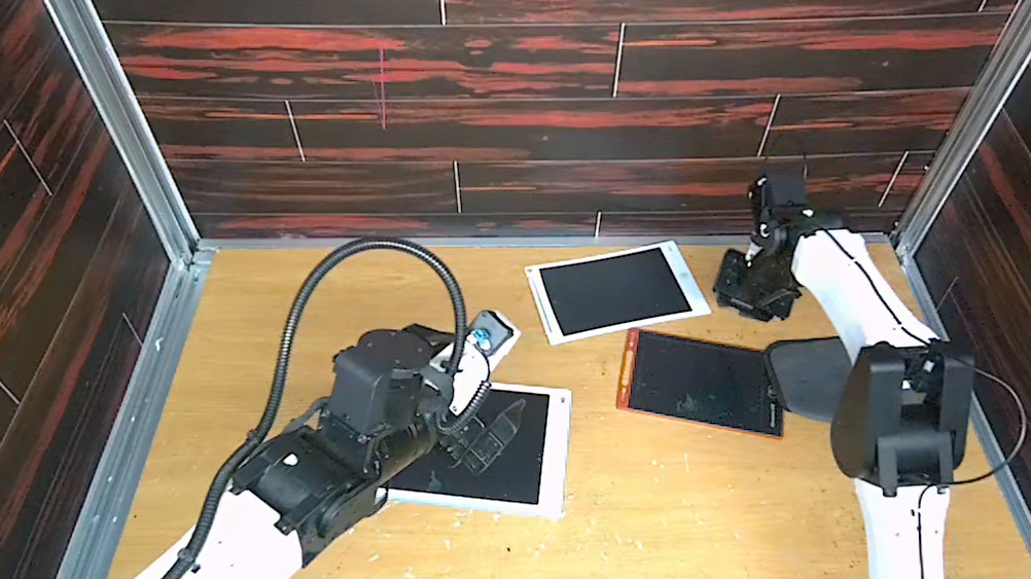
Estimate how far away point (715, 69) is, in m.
0.984
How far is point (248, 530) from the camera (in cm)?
49.8
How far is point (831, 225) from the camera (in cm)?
78.6
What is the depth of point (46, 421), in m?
0.910
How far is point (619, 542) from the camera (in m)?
0.911
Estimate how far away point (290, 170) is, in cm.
114.1
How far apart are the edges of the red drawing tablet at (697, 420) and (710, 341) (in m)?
0.135
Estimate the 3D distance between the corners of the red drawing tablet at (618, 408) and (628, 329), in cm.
13.3
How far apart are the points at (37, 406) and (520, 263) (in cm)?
67.7
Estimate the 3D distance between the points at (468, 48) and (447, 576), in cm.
65.8
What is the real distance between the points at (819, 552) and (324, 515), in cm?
64.6
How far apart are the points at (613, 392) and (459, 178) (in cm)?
40.0
